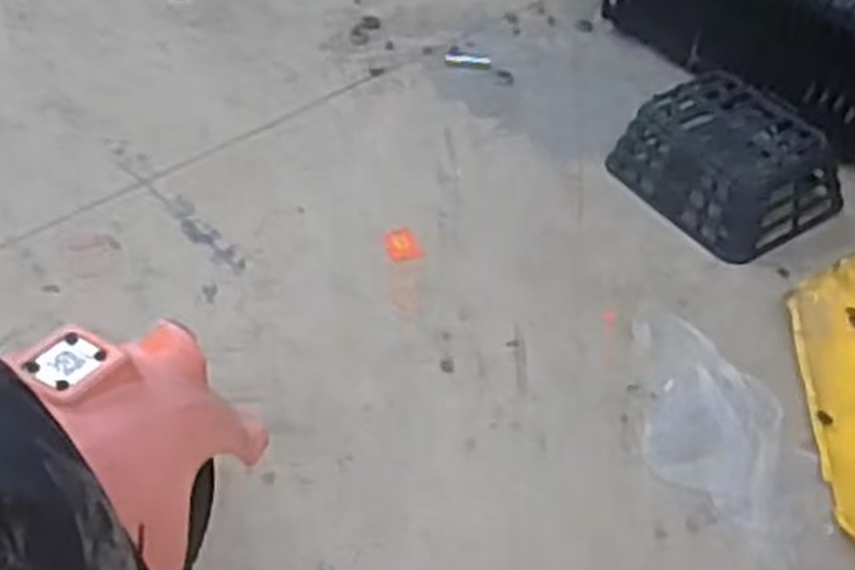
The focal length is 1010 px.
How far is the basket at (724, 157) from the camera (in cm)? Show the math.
Endpoints: (648, 99), (820, 226)
True span ≈ 33.3 cm
Apparent span = sqrt((820 - 648)^2 + (226 - 99)^2) = 214 px
Distance from the camera = focal length * true span / apparent span = 1010 * 33.3 / 214 = 157.2 cm
